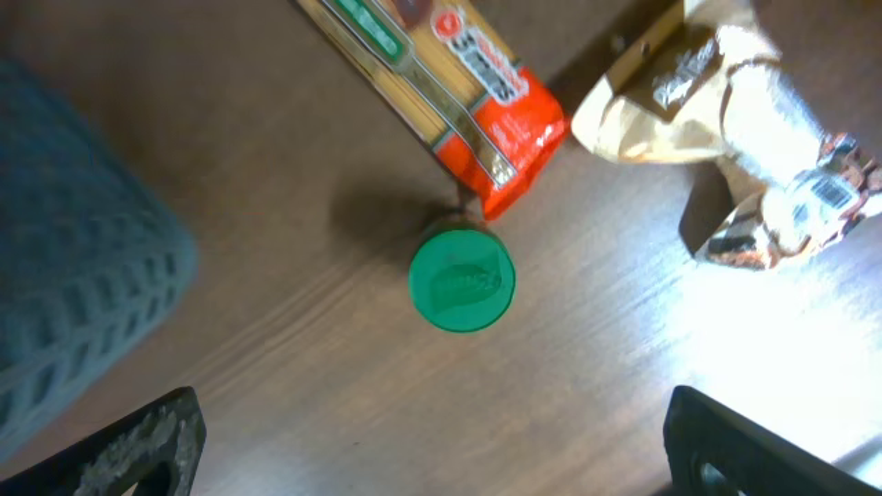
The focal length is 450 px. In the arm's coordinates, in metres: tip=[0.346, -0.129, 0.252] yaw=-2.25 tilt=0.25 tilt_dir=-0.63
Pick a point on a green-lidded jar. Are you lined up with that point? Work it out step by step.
Green-lidded jar: at (463, 280)
Going straight down, the gripper lands at: (442, 252)
Offset right in the picture ≈ 0.013 m
Offset up in the picture ≈ -0.018 m
Picture right, in the arm's axes = (cos(yaw), sin(yaw)) = (cos(-2.25), sin(-2.25)) = (-0.628, -0.778)
Picture up, in the arm's axes = (-sin(yaw), cos(yaw)) = (0.778, -0.628)
Move = offset right × picture right + offset up × picture up = 0.013 × (-0.628, -0.778) + (-0.018) × (0.778, -0.628) = (-0.022, 0.001) m
Target = tip + move = (0.346, -0.129) + (-0.022, 0.001) = (0.324, -0.128) m
Length of the move = √((-0.022)² + 0.001²) = 0.022 m
Lined up (within 0.02 m)? 0.022 ≥ 0.02, so no
